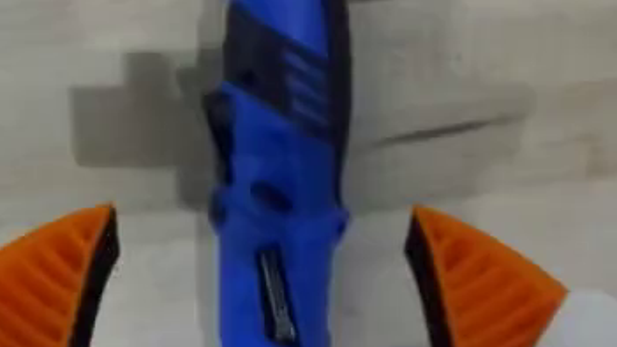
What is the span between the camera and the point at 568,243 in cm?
31.8

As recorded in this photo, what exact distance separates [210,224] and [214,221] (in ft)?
0.09

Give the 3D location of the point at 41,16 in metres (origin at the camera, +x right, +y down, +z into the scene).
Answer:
(-0.102, -0.060, 0.240)

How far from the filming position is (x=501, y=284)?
0.17 meters

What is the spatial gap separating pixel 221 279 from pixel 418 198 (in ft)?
0.32

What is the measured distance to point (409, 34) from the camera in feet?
0.87

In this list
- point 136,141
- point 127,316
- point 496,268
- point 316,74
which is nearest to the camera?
point 496,268

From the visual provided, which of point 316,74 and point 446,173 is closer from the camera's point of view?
point 316,74

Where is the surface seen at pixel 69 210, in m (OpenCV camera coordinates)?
(-0.104, 0.016, 0.271)

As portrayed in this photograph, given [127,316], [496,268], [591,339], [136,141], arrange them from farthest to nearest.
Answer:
[127,316] > [136,141] > [496,268] > [591,339]

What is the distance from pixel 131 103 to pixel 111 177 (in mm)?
34

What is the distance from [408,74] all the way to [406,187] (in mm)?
51

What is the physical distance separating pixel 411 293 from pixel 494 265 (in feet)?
0.48

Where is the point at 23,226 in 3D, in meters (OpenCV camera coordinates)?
(-0.124, 0.023, 0.270)

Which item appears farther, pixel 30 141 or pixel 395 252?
pixel 395 252

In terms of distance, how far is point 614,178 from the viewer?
0.31 meters

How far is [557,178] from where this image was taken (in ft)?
0.99

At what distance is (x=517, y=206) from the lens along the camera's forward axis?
0.30 m

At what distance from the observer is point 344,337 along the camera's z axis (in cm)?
32.0

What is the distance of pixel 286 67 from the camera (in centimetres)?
22.8

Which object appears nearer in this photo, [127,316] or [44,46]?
[44,46]

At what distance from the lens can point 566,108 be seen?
29.0cm

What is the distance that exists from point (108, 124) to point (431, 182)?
0.467 ft
